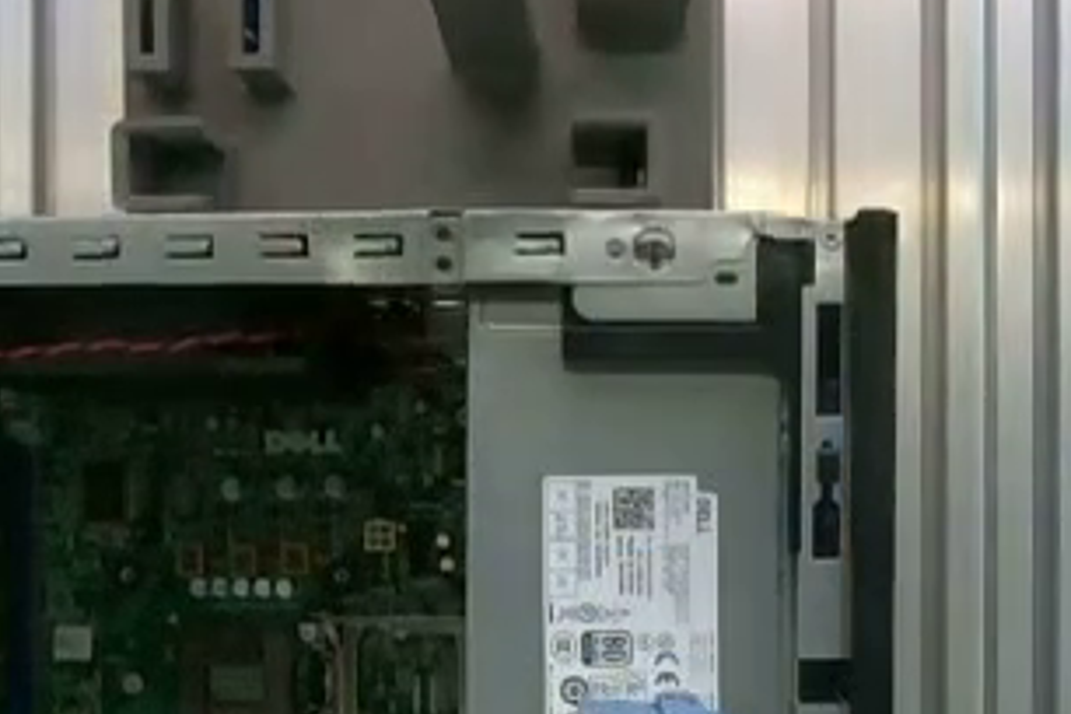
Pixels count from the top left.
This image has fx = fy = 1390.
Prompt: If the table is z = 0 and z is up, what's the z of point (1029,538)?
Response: About 0.000 m.

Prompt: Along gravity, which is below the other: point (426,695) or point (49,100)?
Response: Point (49,100).

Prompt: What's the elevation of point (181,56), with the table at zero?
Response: About 0.017 m.

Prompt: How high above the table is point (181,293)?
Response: About 0.164 m.

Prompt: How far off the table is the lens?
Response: About 0.501 m.

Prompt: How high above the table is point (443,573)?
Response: About 0.028 m.

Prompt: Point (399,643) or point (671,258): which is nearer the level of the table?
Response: Point (399,643).

